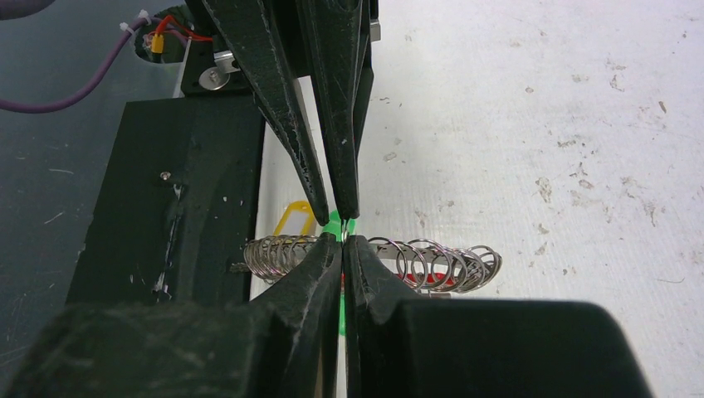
the spot at pixel 362,279 vs the spot at pixel 413,79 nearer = The spot at pixel 362,279.
the spot at pixel 248,180 depth from viewpoint = 30 cm.
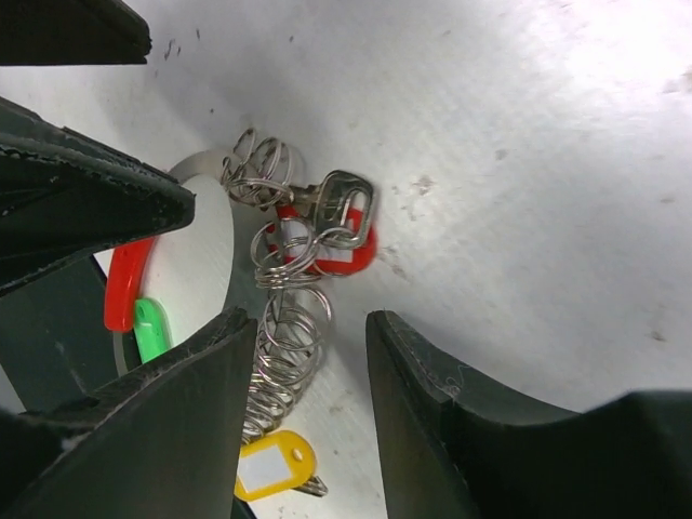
the spot at pixel 435,137 vs the spot at pixel 309,333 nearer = The spot at pixel 435,137.
the spot at pixel 208,242 depth from viewpoint = 19 cm.
